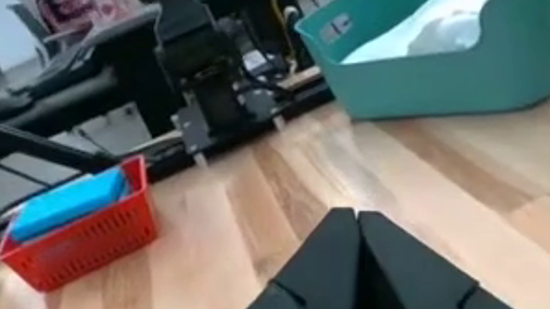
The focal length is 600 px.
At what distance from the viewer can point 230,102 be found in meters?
0.749

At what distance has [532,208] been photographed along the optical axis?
41.9 centimetres

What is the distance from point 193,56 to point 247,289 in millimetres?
326

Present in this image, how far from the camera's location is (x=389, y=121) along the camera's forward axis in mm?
644

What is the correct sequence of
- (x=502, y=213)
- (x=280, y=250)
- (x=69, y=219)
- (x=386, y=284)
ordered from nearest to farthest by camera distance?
(x=386, y=284), (x=502, y=213), (x=280, y=250), (x=69, y=219)

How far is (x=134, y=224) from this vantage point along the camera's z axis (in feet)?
1.943

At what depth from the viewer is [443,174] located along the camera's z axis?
1.655 ft

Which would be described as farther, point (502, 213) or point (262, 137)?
point (262, 137)

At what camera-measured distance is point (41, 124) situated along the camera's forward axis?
3.840ft

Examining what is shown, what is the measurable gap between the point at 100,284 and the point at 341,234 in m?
0.521

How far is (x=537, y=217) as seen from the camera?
1.332ft

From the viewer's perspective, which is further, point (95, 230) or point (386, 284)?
point (95, 230)

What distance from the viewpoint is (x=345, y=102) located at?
664 millimetres

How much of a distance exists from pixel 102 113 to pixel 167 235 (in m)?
0.657

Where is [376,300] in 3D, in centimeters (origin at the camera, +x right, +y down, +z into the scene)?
(1.4, 2.0, 8.5)

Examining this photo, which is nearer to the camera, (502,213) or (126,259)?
(502,213)

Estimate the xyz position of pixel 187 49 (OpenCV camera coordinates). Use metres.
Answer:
(-0.099, -0.122, 0.693)

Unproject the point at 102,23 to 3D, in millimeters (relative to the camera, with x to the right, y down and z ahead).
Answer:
(-322, -248, 1137)

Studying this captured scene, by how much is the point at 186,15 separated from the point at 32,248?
0.984 ft

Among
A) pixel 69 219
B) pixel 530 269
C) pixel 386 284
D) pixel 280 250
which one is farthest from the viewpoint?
pixel 69 219

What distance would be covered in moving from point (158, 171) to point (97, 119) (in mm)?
525

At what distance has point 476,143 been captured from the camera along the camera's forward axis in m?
0.529

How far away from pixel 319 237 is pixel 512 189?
1.289 feet
